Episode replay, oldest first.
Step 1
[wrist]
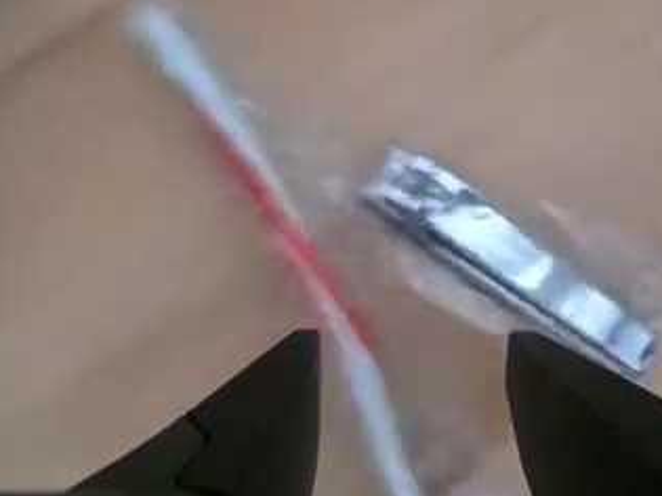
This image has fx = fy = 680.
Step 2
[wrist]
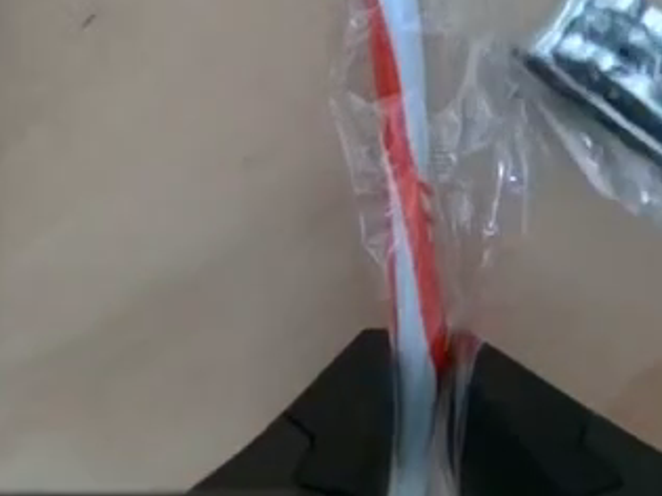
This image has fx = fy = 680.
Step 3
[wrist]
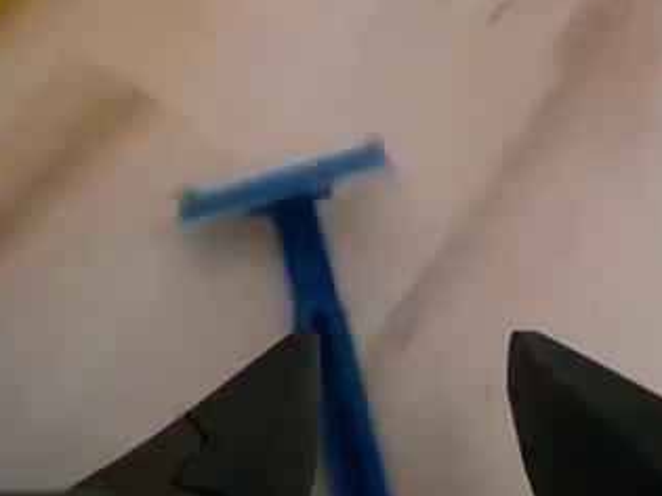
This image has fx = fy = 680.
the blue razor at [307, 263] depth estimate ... 139 millimetres
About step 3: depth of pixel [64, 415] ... 130 millimetres
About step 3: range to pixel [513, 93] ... 162 millimetres
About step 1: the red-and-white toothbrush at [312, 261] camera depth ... 152 millimetres
